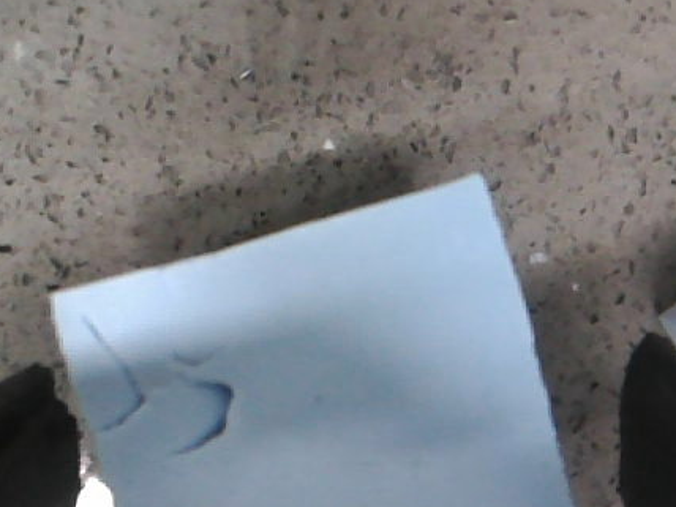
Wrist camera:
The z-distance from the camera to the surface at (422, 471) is 103 millimeters.
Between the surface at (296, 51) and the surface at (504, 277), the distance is 80 millimeters.
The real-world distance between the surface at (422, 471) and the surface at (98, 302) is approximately 48 millimeters.
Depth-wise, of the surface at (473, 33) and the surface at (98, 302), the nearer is the surface at (98, 302).
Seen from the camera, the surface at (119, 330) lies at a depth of 102 millimeters.
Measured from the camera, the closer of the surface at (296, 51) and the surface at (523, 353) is the surface at (523, 353).
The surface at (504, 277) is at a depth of 104 millimeters.
